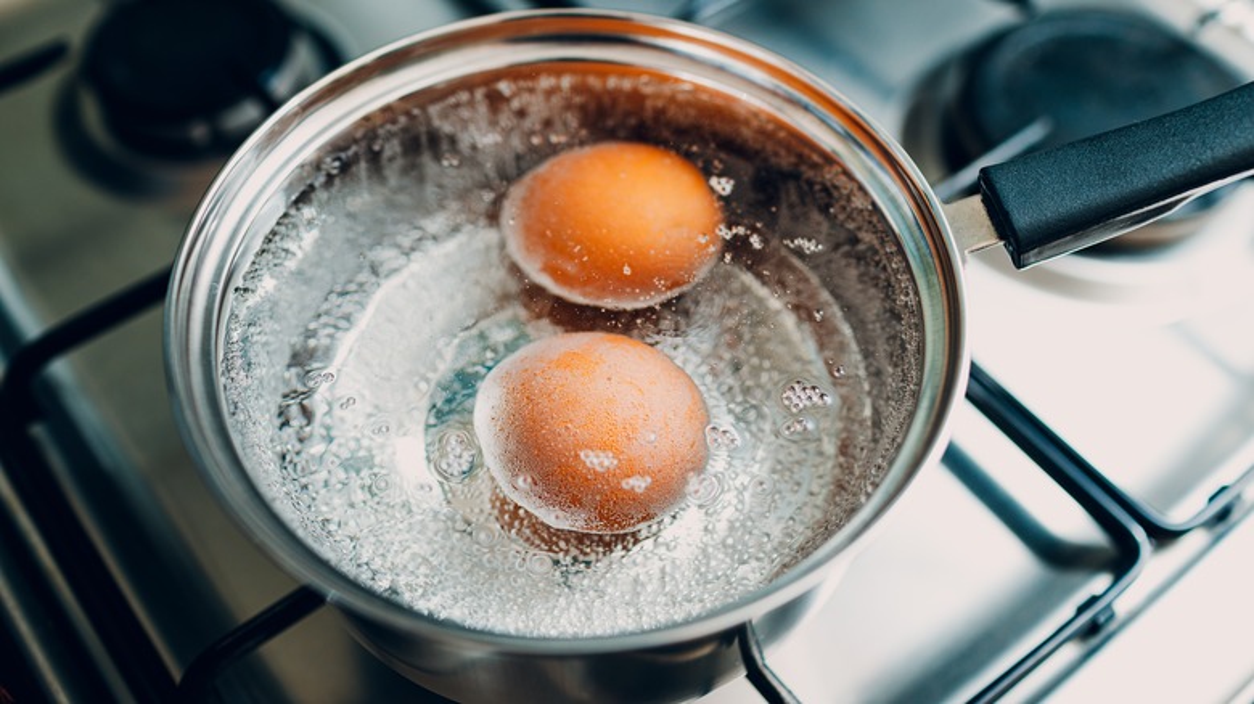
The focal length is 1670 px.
Question: How far is the brown egg located at <592, 431> from where the picture was taken? (in inches) Digits only.
Answer: 13.7

Question: Estimate the camera's range to point <1037, 391>. (in inches) Digits only.
Answer: 15.6

Question: From where this photo was taken, how far away is the burner cap located at <1076, 77>? (in inches) Digits only.
Answer: 17.0

Question: the camera and point <642, 548> more than 8.6 inches apart? Reply YES or NO.
Answer: YES

Question: How much more distant from the viewpoint is point <49, 256> than point <555, 386>? (in inches) Digits only.
Answer: 3.1

Question: What distance separates the brown egg located at <592, 431> from the burner cap located at <1076, 77>? (in inches) Digits only.
Answer: 6.8

Question: Estimate the true distance between point <555, 386> and point <49, 256>. (in inches) Digits only.
Answer: 6.2

